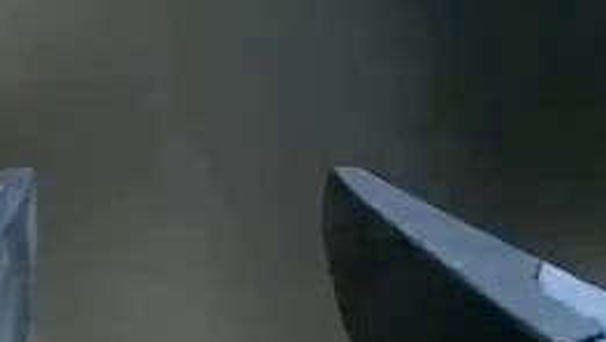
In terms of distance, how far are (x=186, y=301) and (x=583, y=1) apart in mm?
199

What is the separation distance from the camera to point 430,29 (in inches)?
11.88

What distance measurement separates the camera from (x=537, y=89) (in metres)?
0.32

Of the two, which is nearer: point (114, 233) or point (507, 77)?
point (114, 233)

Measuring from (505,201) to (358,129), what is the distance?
67mm

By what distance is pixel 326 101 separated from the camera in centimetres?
28.7

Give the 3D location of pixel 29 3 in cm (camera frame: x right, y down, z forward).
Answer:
(-9.3, -5.7, 24.1)

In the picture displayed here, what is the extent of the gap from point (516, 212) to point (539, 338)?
0.850 feet

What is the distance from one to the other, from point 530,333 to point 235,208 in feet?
0.69

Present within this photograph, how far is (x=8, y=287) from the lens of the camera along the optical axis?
0.08m

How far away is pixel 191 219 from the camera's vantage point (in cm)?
26.9

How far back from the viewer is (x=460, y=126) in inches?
12.17

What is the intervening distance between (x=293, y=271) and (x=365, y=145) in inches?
2.12

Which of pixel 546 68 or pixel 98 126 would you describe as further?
pixel 546 68

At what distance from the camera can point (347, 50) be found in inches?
11.37

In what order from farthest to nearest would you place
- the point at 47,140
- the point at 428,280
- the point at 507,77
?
the point at 507,77 → the point at 47,140 → the point at 428,280

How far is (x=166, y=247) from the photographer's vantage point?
0.872 ft

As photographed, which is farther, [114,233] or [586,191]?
[586,191]

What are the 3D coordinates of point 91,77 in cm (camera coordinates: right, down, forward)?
(-7.3, -3.2, 25.1)

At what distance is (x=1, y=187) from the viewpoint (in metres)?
0.09

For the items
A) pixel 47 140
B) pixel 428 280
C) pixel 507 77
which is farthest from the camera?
pixel 507 77

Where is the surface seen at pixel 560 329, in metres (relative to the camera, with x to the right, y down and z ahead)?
(0.021, 0.013, 0.071)

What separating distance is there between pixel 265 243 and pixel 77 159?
0.245ft
